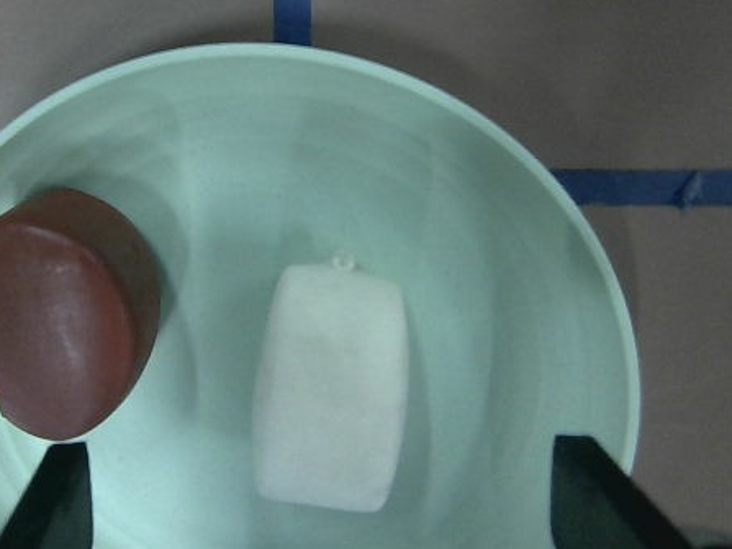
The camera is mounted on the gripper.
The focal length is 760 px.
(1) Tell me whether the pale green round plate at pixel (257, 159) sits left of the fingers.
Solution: Yep
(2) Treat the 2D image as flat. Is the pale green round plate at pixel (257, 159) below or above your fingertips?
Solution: Above.
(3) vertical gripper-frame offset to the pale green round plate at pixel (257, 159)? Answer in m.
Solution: 0.060 metres up.
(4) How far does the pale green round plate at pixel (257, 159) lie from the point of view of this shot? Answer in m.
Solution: 0.207 metres.
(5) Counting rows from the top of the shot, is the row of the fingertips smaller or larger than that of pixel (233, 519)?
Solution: Smaller.
